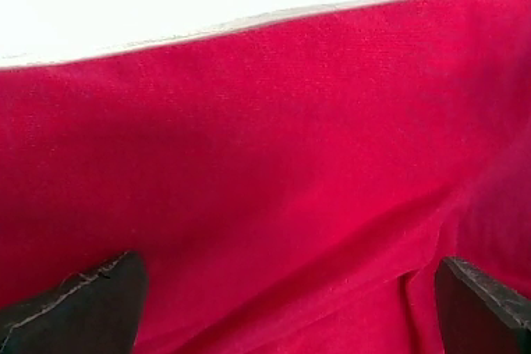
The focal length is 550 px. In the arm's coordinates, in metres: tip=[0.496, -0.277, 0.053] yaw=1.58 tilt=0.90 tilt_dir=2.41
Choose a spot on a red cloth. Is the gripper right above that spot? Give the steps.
Red cloth: pixel (293, 169)
Spot straight below the gripper: (235, 243)
Offset right in the picture ≈ 0.019 m
Offset up in the picture ≈ 0.021 m
Picture right, in the arm's axes = (cos(yaw), sin(yaw)) = (cos(1.58), sin(1.58)) = (-0.009, 1.000)
Picture up, in the arm's axes = (-sin(yaw), cos(yaw)) = (-1.000, -0.009)
Move = offset right × picture right + offset up × picture up = 0.019 × (-0.009, 1.000) + 0.021 × (-1.000, -0.009) = (-0.021, 0.019) m
Goal = tip + move = (0.496, -0.277) + (-0.021, 0.019) = (0.475, -0.258) m
Length of the move = √((-0.021)² + 0.019²) = 0.028 m
Lined up (within 0.02 m)? 0.028 ≥ 0.02, so no
